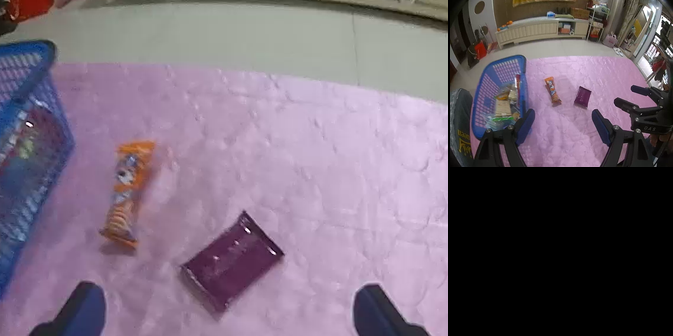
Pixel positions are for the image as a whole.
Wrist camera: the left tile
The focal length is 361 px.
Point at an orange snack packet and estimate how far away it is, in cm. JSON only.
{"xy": [128, 196], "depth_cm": 31.7}
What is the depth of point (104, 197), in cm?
34.8
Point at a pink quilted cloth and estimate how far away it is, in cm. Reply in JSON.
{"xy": [405, 231], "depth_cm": 30.3}
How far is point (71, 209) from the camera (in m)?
0.34
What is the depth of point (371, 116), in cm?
38.7
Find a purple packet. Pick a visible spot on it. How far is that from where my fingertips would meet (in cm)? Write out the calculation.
Where the fingertips would meet: at (231, 289), depth ~ 12.9 cm
Purple packet: at (232, 259), depth ~ 29.8 cm
Forward = object depth - fingertip depth = 29.8 - 12.9 = 16.9 cm
Right of the fingertips ~ 0.2 cm
Down from the fingertips ~ 2.1 cm
Total distance = sqrt(forward**2 + right**2 + down**2) = sqrt(16.9**2 + 0.2**2 + 2.1**2) = 17.0 cm
